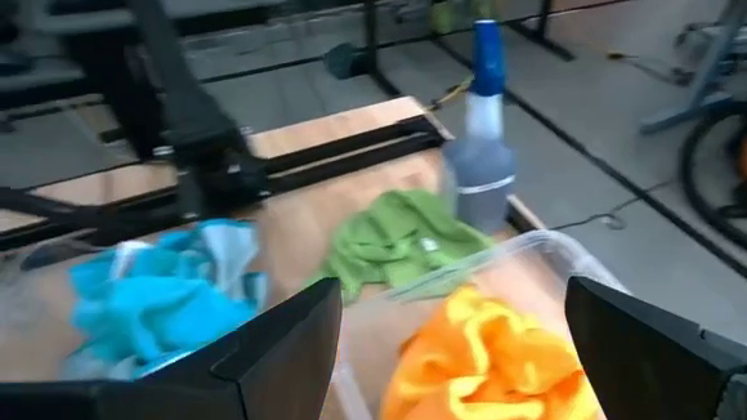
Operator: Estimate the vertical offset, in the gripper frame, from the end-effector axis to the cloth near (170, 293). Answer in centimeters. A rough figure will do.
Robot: 14 down
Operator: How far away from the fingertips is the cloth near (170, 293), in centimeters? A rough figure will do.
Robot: 37
